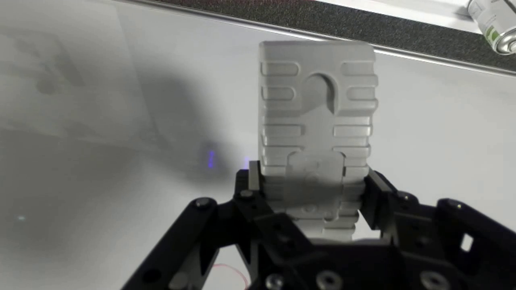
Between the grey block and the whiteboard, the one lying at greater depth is the whiteboard.
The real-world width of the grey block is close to 0.053 m.
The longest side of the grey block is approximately 0.095 m.
